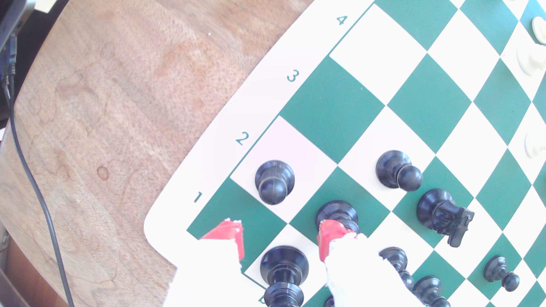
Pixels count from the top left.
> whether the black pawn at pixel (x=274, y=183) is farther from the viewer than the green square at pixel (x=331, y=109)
No.
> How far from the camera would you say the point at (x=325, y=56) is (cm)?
About 16.1 cm.
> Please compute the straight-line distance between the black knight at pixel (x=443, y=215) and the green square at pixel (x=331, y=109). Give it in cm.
Estimated: 7.5 cm.
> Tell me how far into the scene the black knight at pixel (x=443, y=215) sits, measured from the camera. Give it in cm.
Depth: 15.1 cm.
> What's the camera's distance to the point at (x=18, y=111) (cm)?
The camera is 16.4 cm from the point at (x=18, y=111).
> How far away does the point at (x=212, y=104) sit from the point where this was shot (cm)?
The camera is 16.5 cm from the point at (x=212, y=104).
